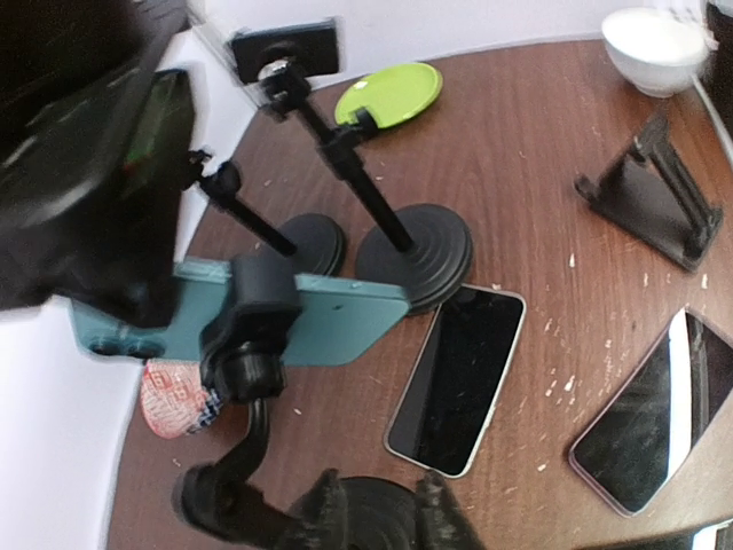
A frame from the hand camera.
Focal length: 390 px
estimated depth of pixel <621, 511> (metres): 0.190
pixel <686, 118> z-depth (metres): 0.293
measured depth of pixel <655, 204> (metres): 0.268
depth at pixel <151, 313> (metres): 0.116
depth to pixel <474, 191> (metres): 0.364
